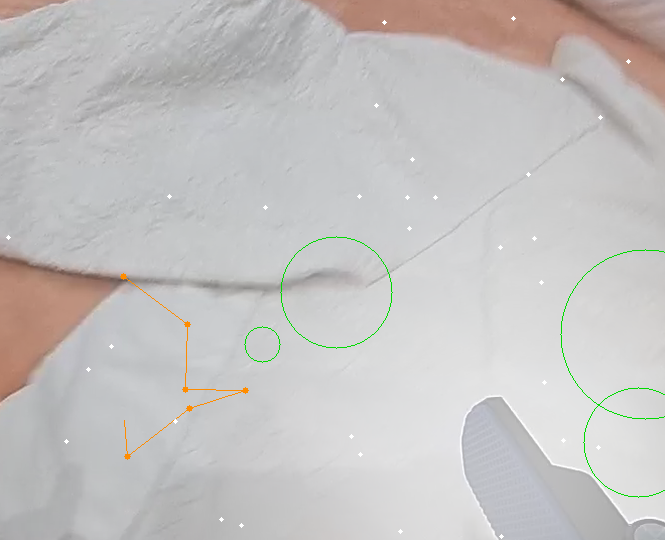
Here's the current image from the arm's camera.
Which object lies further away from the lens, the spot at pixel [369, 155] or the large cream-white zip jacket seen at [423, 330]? The spot at pixel [369, 155] lies farther out.
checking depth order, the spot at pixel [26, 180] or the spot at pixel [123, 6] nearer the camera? The closer one is the spot at pixel [26, 180].
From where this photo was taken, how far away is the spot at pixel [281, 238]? Maybe 271mm.
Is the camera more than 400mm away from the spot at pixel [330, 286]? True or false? False
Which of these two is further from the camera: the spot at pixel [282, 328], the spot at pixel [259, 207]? Looks like the spot at pixel [259, 207].
